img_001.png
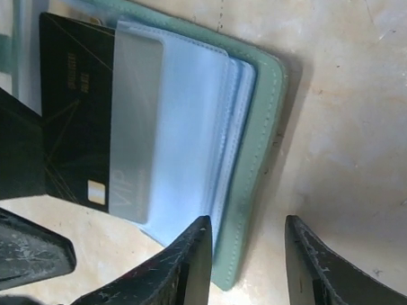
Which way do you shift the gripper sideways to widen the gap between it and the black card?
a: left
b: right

b

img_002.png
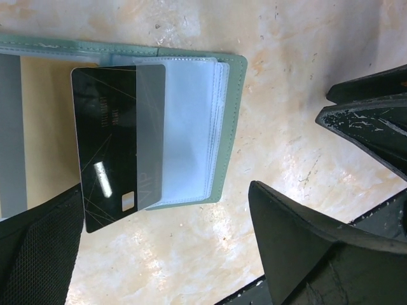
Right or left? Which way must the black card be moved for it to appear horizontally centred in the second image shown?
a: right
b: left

a

